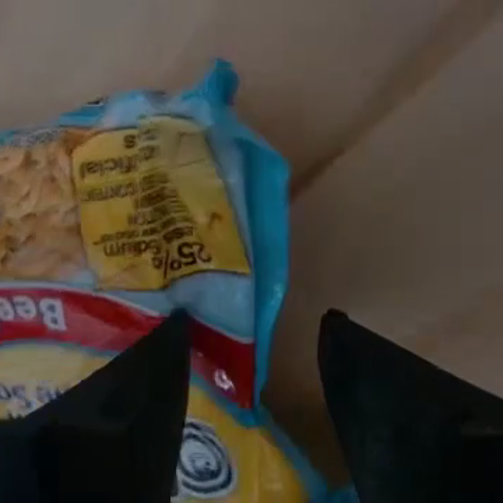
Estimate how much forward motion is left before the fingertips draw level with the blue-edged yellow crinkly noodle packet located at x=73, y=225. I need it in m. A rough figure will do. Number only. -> 0.01
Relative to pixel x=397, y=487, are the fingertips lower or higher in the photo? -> Higher.
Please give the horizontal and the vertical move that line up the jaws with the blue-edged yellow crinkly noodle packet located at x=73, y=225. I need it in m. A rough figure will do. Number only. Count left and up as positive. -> [0.05, 0.02]
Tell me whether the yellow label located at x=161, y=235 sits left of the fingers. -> Yes.
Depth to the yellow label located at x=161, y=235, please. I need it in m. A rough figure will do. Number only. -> 0.10
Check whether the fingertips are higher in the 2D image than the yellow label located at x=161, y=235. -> No.
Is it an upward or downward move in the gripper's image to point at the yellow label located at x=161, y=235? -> up
